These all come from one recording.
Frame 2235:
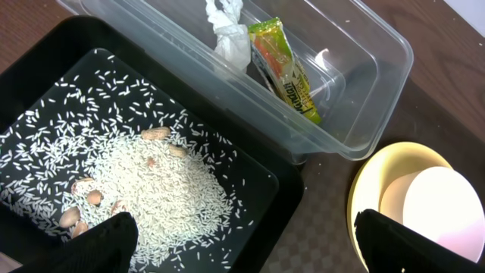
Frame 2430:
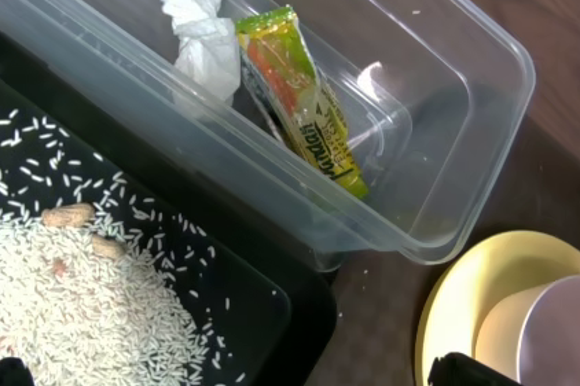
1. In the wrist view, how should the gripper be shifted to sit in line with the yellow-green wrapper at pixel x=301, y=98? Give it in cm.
Right 4.6 cm, up 1.9 cm
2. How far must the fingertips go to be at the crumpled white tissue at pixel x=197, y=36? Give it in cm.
21.2 cm
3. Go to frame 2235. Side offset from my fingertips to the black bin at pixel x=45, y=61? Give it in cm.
Left 17.5 cm
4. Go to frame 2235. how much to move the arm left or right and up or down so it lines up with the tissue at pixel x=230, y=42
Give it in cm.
Left 1.3 cm, up 4.9 cm
